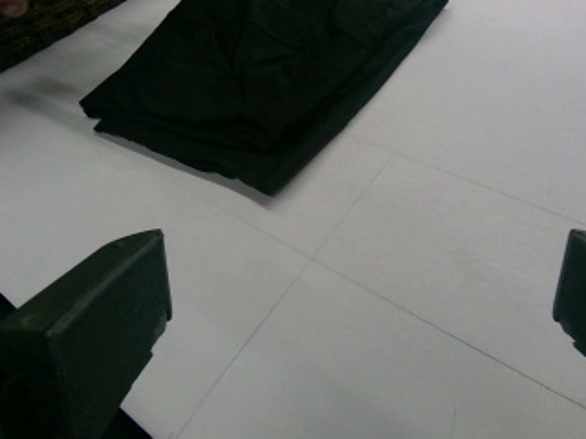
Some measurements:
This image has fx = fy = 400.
proximity winner the spot at pixel (90, 72) vs the spot at pixel (65, 160) ... spot at pixel (65, 160)
point-to-point distance the spot at pixel (412, 192)–the spot at pixel (279, 258) (centimetres) ... 8.8
more distant of the spot at pixel (418, 273) / the spot at pixel (383, 85) ... spot at pixel (383, 85)
